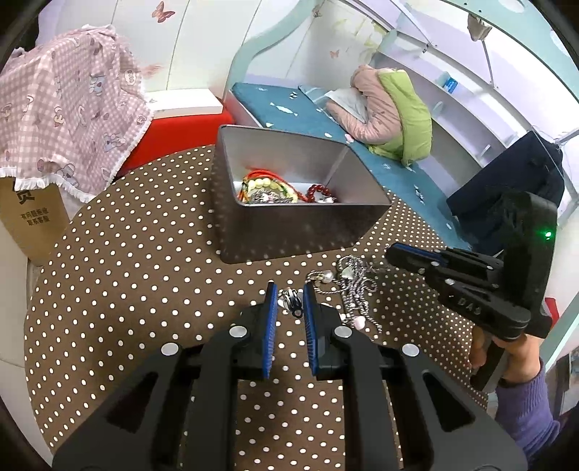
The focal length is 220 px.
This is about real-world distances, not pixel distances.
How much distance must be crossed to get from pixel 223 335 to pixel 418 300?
0.768 feet

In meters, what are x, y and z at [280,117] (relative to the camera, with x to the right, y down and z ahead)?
(-0.043, -0.584, 1.023)

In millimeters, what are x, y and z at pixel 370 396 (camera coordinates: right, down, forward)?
(23, 46, 47)

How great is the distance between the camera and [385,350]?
0.072m

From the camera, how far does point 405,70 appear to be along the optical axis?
1.212 metres

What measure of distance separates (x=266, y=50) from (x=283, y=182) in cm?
134.9

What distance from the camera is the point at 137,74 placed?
2.035ft

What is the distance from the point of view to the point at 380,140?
1.127 metres

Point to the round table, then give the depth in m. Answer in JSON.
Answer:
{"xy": [127, 254], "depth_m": 0.140}

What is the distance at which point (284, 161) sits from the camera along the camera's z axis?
226 mm

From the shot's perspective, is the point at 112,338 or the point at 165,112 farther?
the point at 165,112

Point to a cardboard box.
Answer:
[33,217]

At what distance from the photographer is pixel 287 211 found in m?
0.138

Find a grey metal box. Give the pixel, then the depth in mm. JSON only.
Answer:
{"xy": [300, 232], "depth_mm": 168}

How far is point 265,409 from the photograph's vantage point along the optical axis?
0.113 metres

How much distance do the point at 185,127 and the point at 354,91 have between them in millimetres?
1038

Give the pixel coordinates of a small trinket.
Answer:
(291, 303)

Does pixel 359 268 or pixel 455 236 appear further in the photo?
pixel 455 236

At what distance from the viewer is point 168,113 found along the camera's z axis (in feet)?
2.745

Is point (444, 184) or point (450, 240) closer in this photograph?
point (450, 240)

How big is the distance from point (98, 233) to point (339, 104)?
142.7 centimetres
